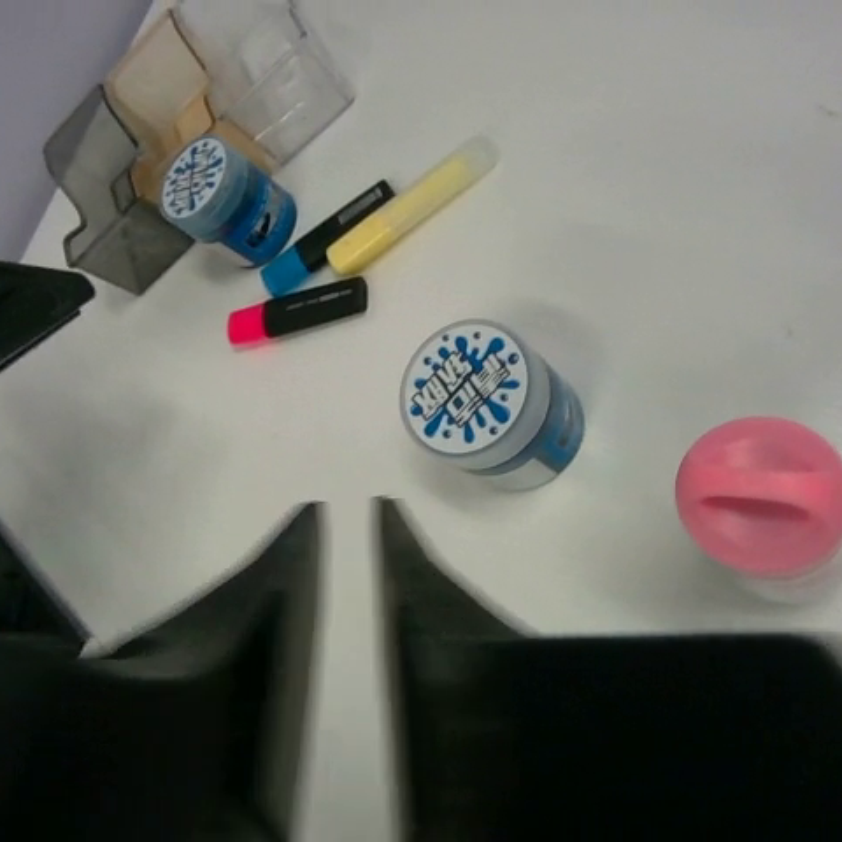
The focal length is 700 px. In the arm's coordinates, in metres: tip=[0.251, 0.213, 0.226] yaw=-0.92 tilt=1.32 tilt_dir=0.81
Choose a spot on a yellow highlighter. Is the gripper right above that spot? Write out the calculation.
Yellow highlighter: at (372, 237)
Going straight down, the gripper lands at: (605, 615)
Error right in the image ≈ -0.100 m
Error up in the image ≈ 0.230 m
Image right, in the arm's axes = (cos(yaw), sin(yaw)) = (cos(-0.92), sin(-0.92)) = (0.606, -0.796)
Image up, in the arm's axes = (-sin(yaw), cos(yaw)) = (0.796, 0.606)
Move = error right × image right + error up × image up = -0.100 × (0.606, -0.796) + 0.230 × (0.796, 0.606) = (0.122, 0.219) m
New position = tip + move = (0.251, 0.213) + (0.122, 0.219) = (0.373, 0.432) m
Distance to move = √(0.122² + 0.219²) = 0.251 m
Lined up (within 0.02 m)? 0.251 ≥ 0.02, so no
